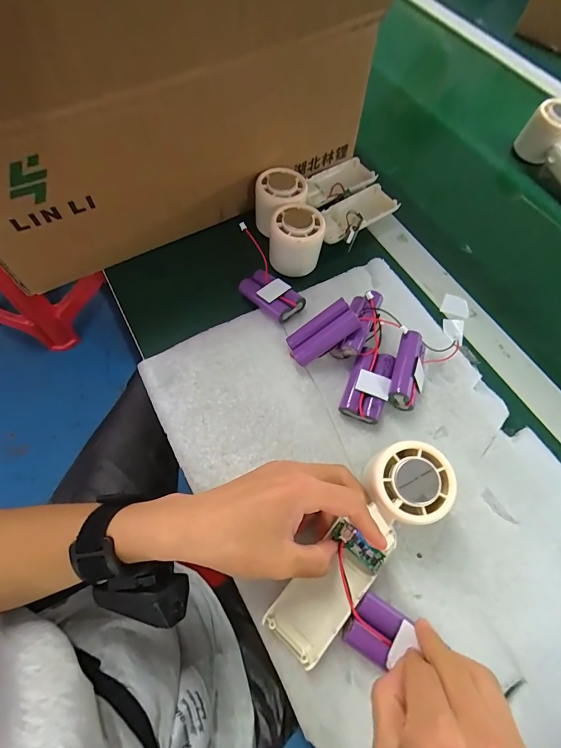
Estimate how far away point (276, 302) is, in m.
0.36
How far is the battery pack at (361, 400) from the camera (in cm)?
32.6
